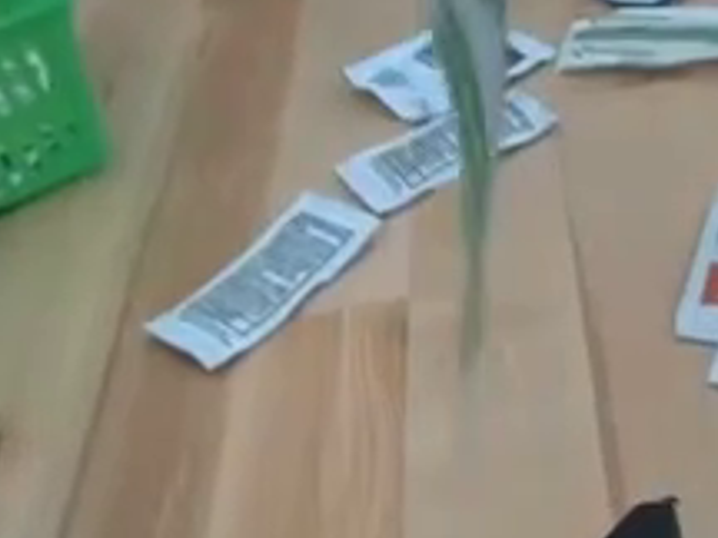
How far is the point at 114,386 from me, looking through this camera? Its depth is about 11.5 inches.
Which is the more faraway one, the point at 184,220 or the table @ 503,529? Farther: the point at 184,220
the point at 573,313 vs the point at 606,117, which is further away The point at 606,117, it's more distant.
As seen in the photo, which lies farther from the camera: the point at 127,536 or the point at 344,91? The more distant is the point at 344,91.
